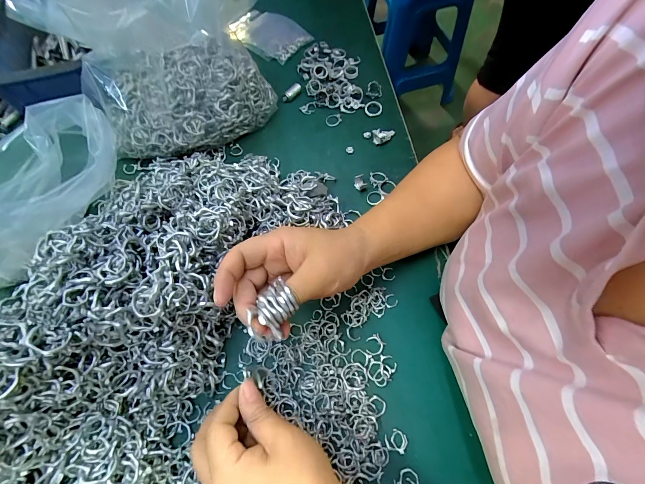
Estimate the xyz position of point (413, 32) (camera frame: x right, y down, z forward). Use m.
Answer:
(0.334, -0.767, 1.107)

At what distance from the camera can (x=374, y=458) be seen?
266mm

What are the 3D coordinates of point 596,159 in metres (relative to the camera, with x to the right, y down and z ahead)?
(0.146, -0.044, 0.162)

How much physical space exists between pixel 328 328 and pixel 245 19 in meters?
0.512

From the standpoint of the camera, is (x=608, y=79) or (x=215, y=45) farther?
(x=215, y=45)

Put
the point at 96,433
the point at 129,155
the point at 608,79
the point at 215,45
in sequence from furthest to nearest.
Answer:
the point at 129,155, the point at 215,45, the point at 96,433, the point at 608,79

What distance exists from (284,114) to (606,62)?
0.363 metres

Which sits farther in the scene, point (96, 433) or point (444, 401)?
point (444, 401)

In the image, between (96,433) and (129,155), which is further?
(129,155)

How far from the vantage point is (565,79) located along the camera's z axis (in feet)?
0.600

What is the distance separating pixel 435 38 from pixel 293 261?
144.3cm

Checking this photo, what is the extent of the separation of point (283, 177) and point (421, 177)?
17.4cm

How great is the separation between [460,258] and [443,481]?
0.194 meters

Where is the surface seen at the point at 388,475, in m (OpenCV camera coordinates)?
(0.058, 0.204, 0.265)

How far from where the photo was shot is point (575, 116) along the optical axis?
6.70 inches

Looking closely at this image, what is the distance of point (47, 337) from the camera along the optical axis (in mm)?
225

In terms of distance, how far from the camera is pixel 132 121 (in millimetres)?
392

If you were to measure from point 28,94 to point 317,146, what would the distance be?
1.372ft

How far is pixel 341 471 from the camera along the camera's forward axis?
0.265 m

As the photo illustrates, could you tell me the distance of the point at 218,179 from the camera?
32.9 centimetres

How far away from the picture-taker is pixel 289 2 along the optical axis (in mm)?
542

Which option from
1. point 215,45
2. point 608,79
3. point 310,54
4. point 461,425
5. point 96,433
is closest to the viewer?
point 608,79

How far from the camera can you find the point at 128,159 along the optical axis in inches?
16.60
